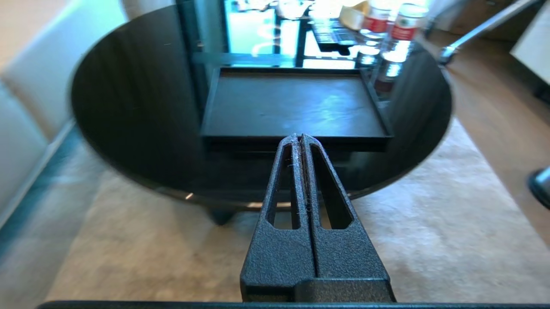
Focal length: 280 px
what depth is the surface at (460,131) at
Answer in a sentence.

The surface at (460,131) sits 126.6cm from the camera.

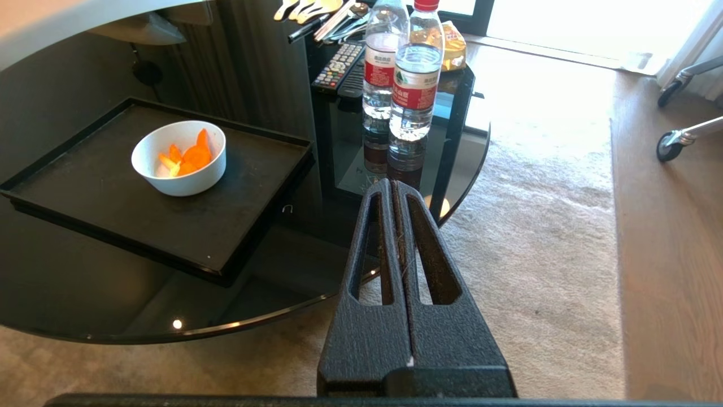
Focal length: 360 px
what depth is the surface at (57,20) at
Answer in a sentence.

The surface at (57,20) sits 100.1cm from the camera.

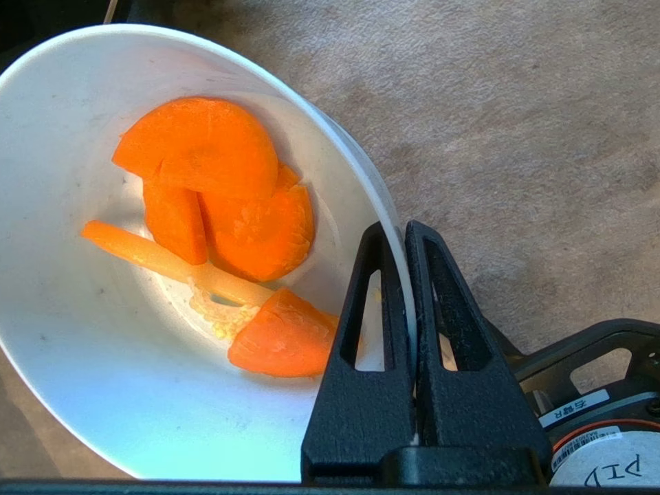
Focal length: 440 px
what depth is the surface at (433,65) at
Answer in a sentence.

The surface at (433,65) sits 67.8cm from the camera.

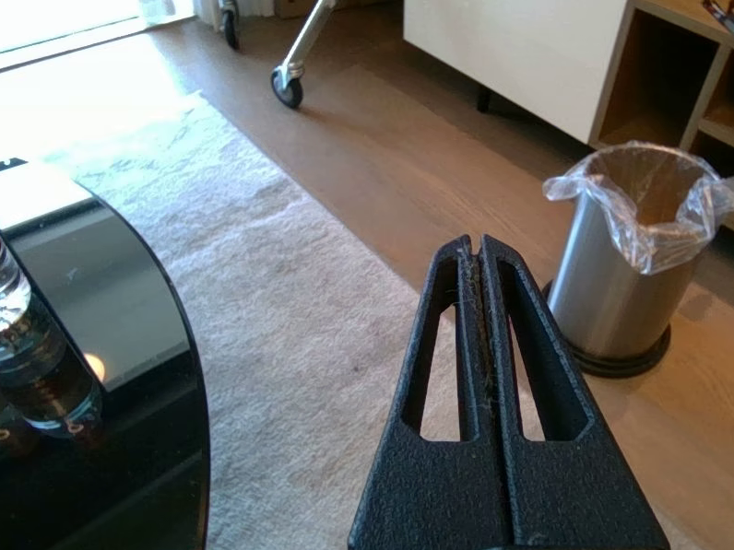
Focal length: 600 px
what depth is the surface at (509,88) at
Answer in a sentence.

The surface at (509,88) sits 137.7cm from the camera.

